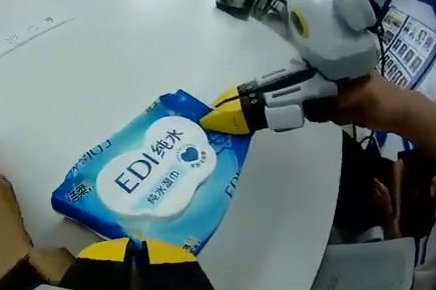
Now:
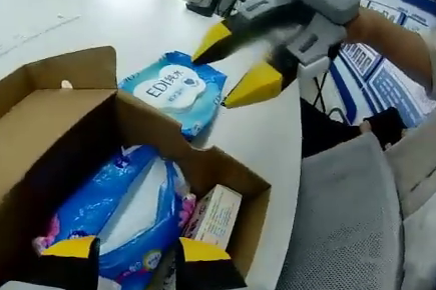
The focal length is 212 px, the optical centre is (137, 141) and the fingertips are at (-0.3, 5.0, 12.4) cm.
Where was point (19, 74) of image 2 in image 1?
out of view
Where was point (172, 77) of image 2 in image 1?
[164, 146]
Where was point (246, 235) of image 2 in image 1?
out of view
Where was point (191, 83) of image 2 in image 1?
[193, 158]
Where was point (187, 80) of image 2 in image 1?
[188, 151]
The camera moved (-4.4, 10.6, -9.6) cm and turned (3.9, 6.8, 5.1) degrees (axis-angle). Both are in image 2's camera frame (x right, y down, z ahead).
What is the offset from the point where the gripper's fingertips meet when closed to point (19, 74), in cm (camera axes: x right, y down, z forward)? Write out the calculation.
In image 1: out of view, so can't triangulate
Estimated depth ≈ 23.3 cm
Right of the camera ≈ -15.4 cm
Down from the camera ≈ -8.7 cm
From the fingertips = (right, down, depth) − fingertips = (-15.4, -8.7, 23.3) − (-0.3, 5.0, 12.4) = (-15.1, -13.7, 10.9) cm
Between the fingers? no
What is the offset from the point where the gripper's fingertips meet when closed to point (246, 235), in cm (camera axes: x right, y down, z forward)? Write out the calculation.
In image 1: out of view, so can't triangulate
Estimated depth ≈ 13.5 cm
Right of the camera ≈ 8.3 cm
Down from the camera ≈ 7.2 cm
From the fingertips = (right, down, depth) − fingertips = (8.3, 7.2, 13.5) − (-0.3, 5.0, 12.4) = (8.6, 2.2, 1.1) cm
Between the fingers? no
